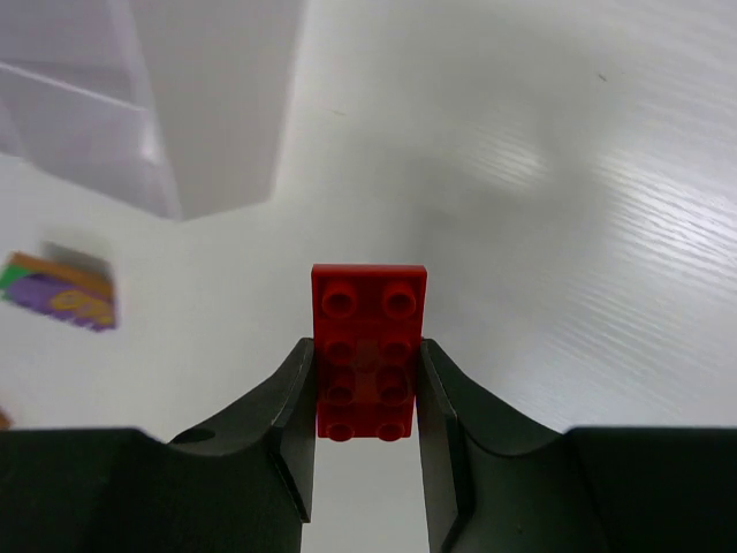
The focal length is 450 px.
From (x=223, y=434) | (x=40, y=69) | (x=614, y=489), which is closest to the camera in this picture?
(x=614, y=489)

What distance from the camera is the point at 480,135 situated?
8.16 inches

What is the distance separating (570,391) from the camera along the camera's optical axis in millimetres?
224

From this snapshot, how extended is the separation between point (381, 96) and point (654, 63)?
0.115 metres

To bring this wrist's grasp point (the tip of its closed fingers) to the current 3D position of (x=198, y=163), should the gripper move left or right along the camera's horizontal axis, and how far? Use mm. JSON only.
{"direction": "left", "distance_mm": 74}

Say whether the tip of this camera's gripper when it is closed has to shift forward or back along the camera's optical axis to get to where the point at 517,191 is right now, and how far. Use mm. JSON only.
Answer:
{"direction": "forward", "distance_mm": 59}

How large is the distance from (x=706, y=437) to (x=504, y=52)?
199 mm

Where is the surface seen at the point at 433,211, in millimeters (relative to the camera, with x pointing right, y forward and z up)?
(28, 224, 35)

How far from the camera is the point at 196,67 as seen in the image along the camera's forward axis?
174mm

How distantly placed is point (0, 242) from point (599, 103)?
0.419 m

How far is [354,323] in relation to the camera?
0.129m

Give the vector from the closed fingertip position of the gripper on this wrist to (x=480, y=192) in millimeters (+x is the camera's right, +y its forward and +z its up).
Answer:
(52, 65, 64)

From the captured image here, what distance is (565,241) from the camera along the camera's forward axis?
0.207 meters

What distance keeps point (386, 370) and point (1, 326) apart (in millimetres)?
399

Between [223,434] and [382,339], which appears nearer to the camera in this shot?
[223,434]

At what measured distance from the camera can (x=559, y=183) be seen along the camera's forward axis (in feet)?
0.661

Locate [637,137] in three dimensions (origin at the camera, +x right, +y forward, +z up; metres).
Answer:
(0.108, 0.186, 0.060)

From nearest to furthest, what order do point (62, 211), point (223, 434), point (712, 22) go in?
point (223, 434)
point (712, 22)
point (62, 211)

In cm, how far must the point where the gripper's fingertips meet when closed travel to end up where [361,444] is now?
15.1

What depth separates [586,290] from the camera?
209mm

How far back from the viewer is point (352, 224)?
0.791ft

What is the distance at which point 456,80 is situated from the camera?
0.205m

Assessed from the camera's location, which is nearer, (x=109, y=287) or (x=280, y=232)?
(x=280, y=232)

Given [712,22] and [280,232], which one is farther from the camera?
[280,232]

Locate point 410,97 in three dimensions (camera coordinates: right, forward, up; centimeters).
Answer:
(1.6, 21.4, 8.7)

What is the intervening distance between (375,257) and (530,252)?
0.256ft
